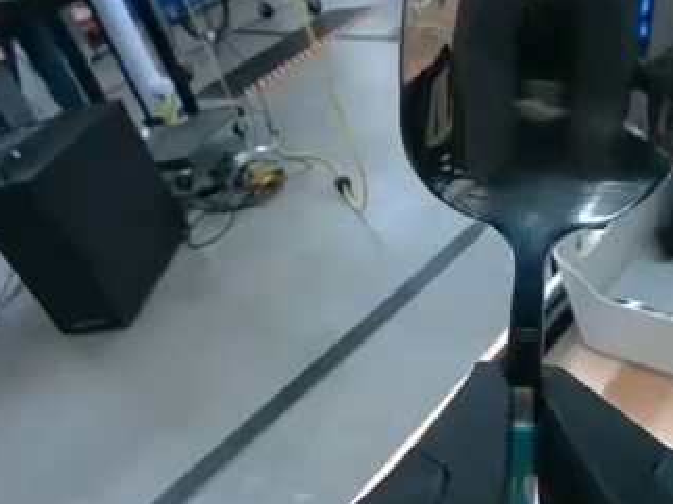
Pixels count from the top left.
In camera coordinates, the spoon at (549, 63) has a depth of eight centimetres.
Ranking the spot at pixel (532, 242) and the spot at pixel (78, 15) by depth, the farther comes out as the spot at pixel (78, 15).
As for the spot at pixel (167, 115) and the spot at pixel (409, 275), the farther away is the spot at pixel (167, 115).
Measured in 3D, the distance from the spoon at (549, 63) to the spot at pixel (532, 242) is two centimetres.
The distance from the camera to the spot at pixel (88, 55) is three hundred forty-eight centimetres.
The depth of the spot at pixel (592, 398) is eight centimetres.
